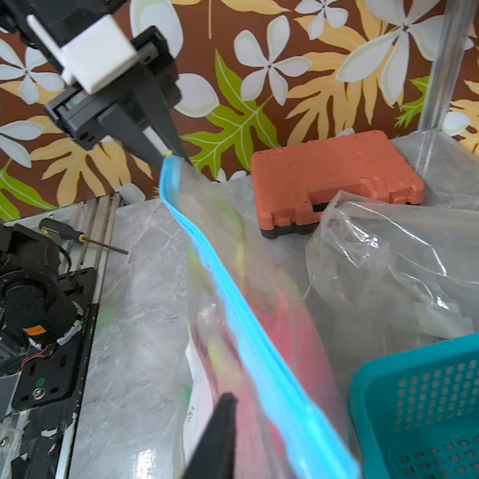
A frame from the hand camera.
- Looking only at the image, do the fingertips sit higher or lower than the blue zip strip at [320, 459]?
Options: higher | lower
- higher
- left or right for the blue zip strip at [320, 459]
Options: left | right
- right
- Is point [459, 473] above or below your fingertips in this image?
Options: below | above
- below
